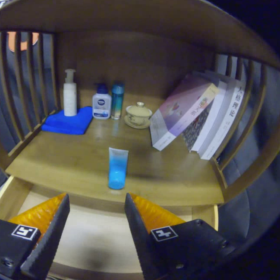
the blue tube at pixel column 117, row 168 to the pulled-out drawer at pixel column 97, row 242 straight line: 22.2 cm
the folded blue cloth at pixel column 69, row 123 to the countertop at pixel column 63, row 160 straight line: 14.5 cm
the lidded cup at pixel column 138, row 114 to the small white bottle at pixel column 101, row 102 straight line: 12.3 cm
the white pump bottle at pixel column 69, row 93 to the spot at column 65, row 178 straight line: 30.7 cm
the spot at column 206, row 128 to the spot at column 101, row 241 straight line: 42.0 cm
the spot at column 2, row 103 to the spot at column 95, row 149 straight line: 98.3 cm
